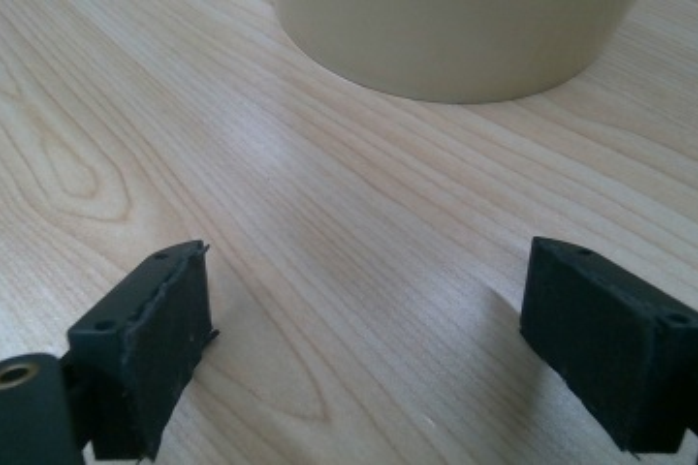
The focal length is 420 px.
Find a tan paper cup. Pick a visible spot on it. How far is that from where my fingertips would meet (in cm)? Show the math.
Where the fingertips would meet: at (364, 256), depth ≈ 11.2 cm
Tan paper cup: at (441, 51), depth ≈ 12.2 cm
Forward = object depth - fingertip depth = 12.2 - 11.2 = 1.0 cm
Right of the fingertips ≈ 2.3 cm
Down from the fingertips ≈ -5.9 cm
Total distance = √(forward² + right² + down²) = √(1.0² + 2.3² + (-5.9)²) = 6.4 cm
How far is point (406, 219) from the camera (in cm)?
11.7
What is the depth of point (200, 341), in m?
0.089
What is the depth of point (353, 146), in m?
0.130
